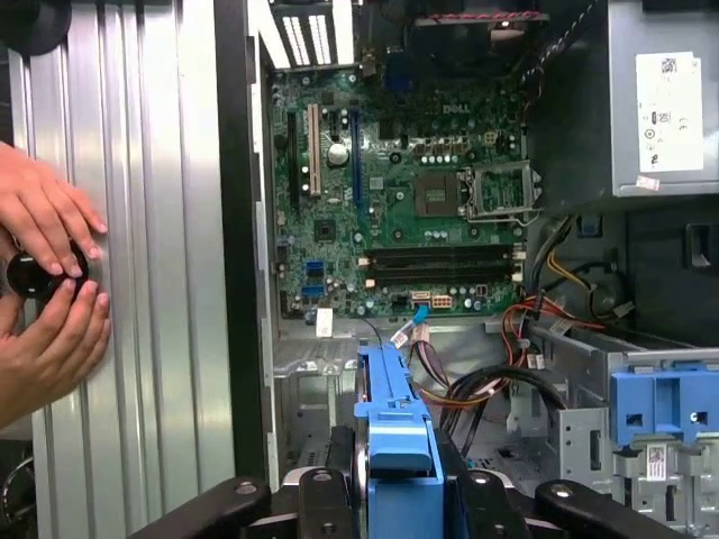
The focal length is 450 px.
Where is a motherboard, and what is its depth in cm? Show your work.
Location: (406, 190)
Endpoints: (402, 90), (406, 315)
Size in the image = √((406 − 402)² + (315 − 90)²) = 225 px
Actual size ≈ 22.0 cm
Distance = focal length × actual size ÷ size in the image = 450 × 22.0 ÷ 225 = 44.0 cm
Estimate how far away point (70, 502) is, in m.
0.465
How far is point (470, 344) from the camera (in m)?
0.455
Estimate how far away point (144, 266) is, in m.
0.459
